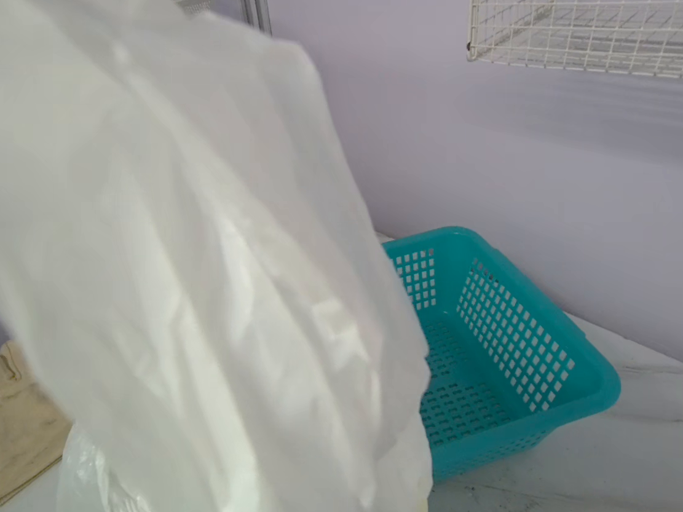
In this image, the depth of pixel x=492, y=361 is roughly 48 centimeters.
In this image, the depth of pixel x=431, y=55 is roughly 55 centimeters.
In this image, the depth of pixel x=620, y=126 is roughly 44 centimeters.
